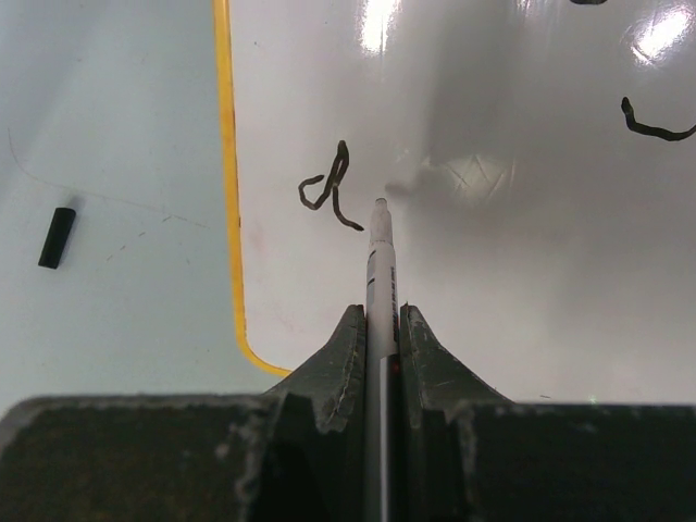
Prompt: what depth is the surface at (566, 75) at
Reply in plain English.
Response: Relative to the camera, the surface at (566, 75) sits at a depth of 15.8 cm.

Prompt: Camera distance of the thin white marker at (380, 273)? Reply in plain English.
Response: The range from the camera to the thin white marker at (380, 273) is 14.3 cm.

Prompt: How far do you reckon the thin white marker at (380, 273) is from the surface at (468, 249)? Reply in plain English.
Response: A straight line from the thin white marker at (380, 273) to the surface at (468, 249) would be 7.8 cm long.

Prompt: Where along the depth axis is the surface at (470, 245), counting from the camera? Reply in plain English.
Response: Looking through the camera, the surface at (470, 245) is about 20.5 cm away.

